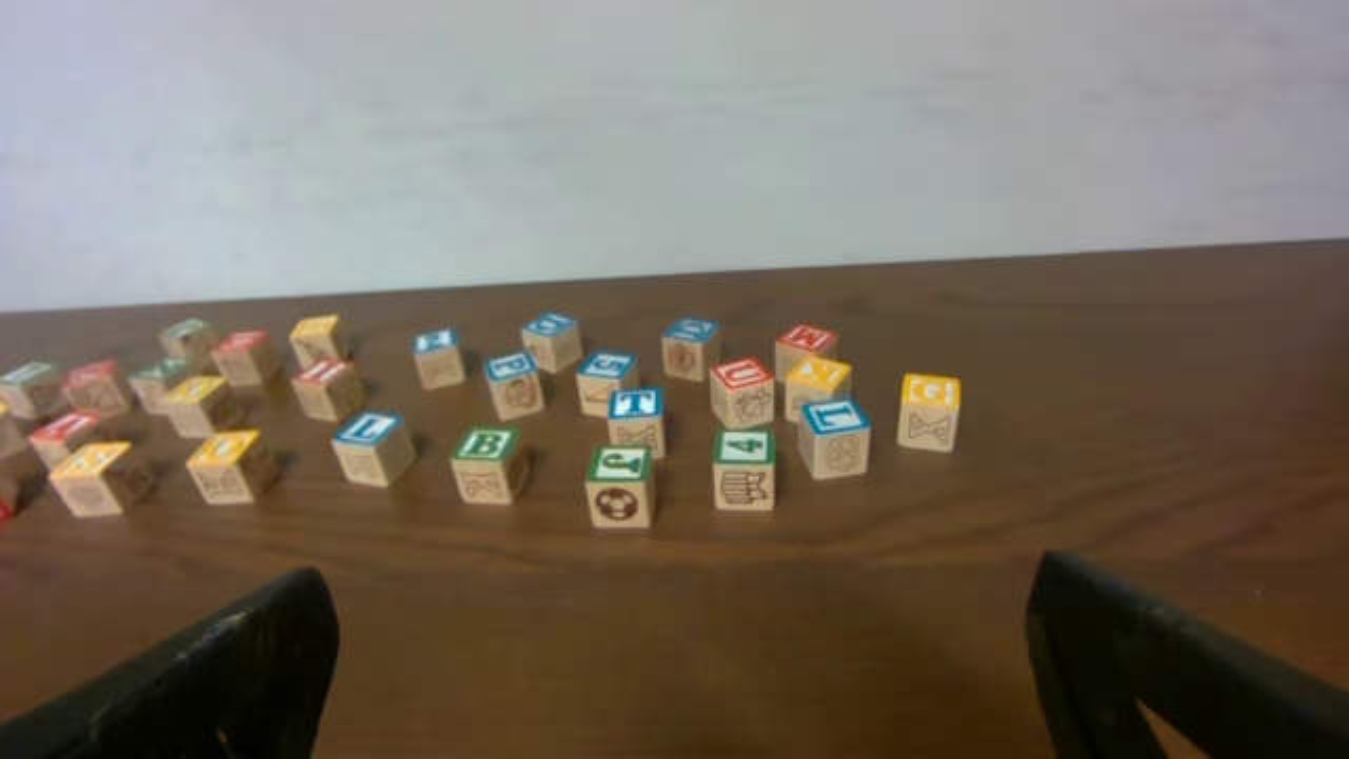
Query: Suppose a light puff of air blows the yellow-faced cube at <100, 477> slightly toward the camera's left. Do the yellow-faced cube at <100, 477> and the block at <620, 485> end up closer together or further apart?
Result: Further apart.
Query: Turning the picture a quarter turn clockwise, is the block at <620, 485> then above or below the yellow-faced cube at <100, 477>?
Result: Below.
